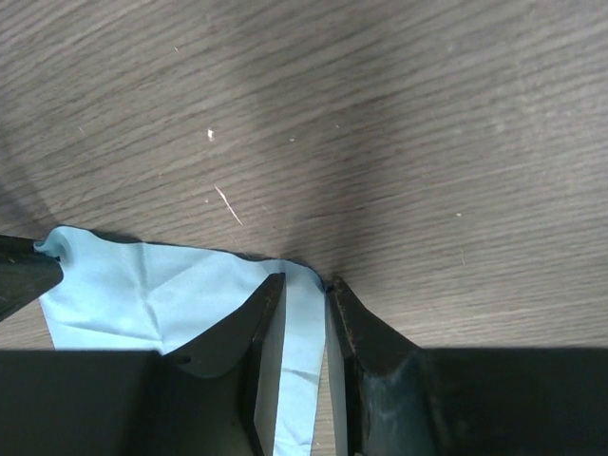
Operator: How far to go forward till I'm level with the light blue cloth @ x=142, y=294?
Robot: 0.9 cm.
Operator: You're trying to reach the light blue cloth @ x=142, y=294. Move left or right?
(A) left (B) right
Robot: (A) left
